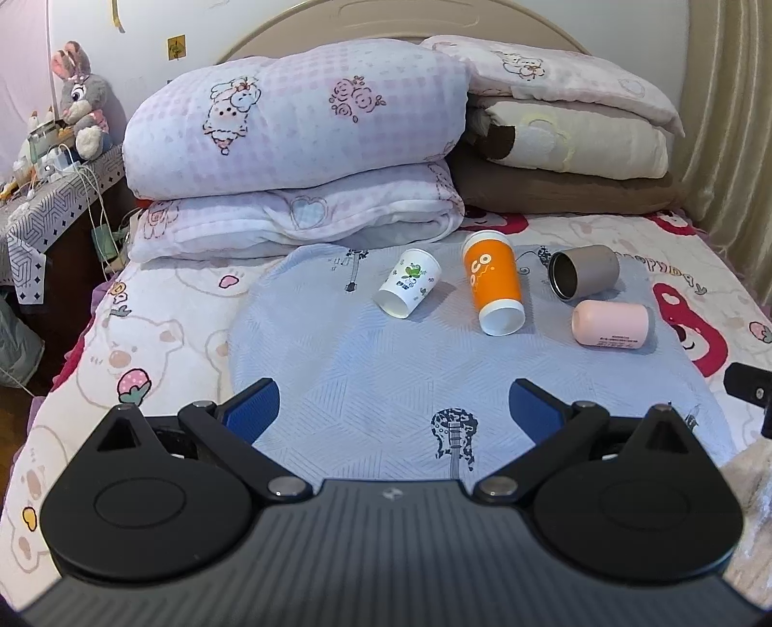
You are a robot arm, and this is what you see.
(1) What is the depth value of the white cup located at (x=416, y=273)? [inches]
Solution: The white cup located at (x=416, y=273) sits about 18.5 inches away.
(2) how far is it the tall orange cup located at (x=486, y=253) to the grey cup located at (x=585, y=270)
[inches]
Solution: About 5.9 inches, straight-line.
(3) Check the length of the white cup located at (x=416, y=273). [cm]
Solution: I make the white cup located at (x=416, y=273) about 9.9 centimetres.
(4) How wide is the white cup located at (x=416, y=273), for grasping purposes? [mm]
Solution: It's about 55 millimetres across.
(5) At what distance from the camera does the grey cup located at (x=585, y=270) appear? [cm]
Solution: About 45.6 centimetres.
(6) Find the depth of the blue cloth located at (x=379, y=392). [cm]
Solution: That's 39.5 centimetres.
